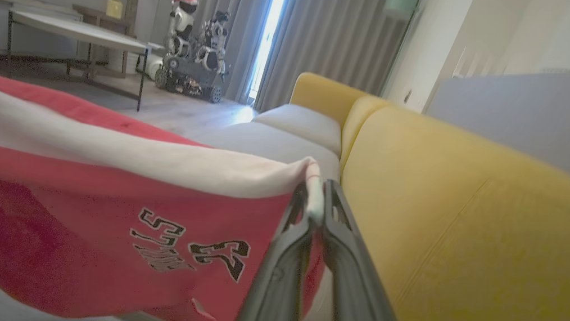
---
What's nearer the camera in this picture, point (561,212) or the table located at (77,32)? Point (561,212)
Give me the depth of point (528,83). Around 69.0 centimetres
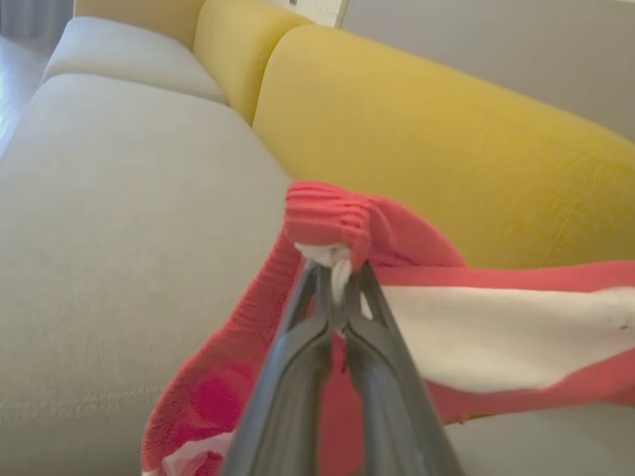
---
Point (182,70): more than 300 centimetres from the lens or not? No
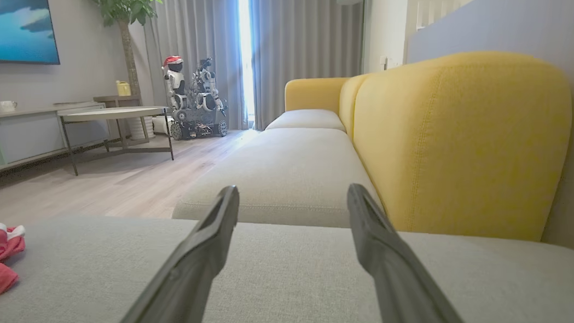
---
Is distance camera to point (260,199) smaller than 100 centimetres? Yes
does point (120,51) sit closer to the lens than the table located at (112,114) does No
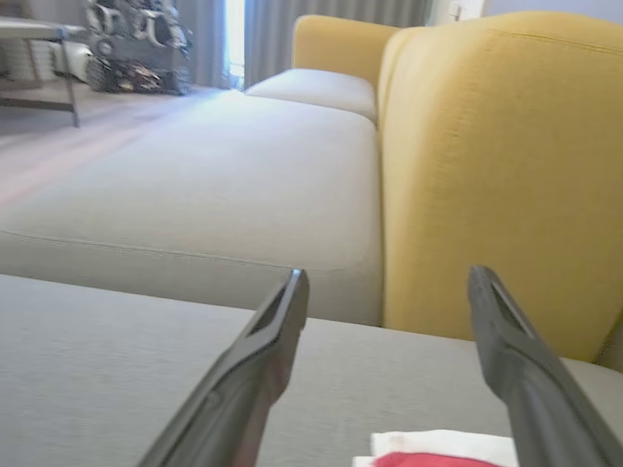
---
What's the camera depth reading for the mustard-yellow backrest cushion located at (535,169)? Around 38.5 centimetres
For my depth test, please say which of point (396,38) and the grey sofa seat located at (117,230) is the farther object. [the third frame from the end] Point (396,38)
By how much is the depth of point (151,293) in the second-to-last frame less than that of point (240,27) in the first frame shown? 342.3 centimetres
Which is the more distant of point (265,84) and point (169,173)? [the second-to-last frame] Point (265,84)
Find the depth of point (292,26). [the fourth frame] Around 339.7 centimetres
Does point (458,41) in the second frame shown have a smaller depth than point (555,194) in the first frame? No
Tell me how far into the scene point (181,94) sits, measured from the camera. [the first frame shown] Around 313.1 centimetres
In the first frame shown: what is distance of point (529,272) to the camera Around 27.5 centimetres
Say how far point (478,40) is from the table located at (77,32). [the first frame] Around 224.5 centimetres
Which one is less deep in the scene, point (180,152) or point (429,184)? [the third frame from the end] Point (429,184)
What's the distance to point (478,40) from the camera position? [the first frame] Around 134.7 centimetres
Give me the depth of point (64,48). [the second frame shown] Around 142.6 centimetres
